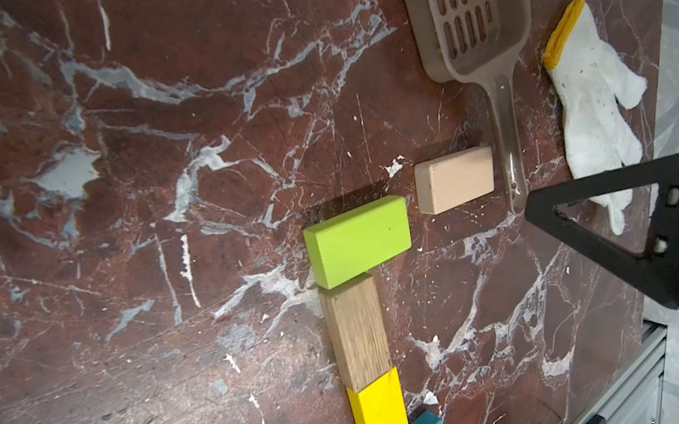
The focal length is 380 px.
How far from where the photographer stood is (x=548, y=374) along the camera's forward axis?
14.16 inches

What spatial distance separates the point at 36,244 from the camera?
0.477ft

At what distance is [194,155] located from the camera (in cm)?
17.2

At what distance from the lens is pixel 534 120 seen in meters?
0.309

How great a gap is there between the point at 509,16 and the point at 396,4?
0.298 feet

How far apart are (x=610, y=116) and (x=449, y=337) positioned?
258 millimetres

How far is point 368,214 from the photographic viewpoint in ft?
0.678

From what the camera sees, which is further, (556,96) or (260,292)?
(556,96)

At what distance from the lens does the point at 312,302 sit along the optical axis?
0.683 feet

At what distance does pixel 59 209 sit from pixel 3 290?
0.106ft

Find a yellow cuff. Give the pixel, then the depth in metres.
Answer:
(564, 33), 0.301 metres

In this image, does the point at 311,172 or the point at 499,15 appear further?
the point at 499,15

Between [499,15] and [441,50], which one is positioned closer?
[441,50]

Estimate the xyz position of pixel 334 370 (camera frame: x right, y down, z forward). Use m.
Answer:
(-0.003, 0.089, 0.219)

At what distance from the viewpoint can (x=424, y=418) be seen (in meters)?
0.257

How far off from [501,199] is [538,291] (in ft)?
0.342

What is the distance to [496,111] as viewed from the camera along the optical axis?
0.253 meters

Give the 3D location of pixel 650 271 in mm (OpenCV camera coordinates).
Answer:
(143, 26, 165)
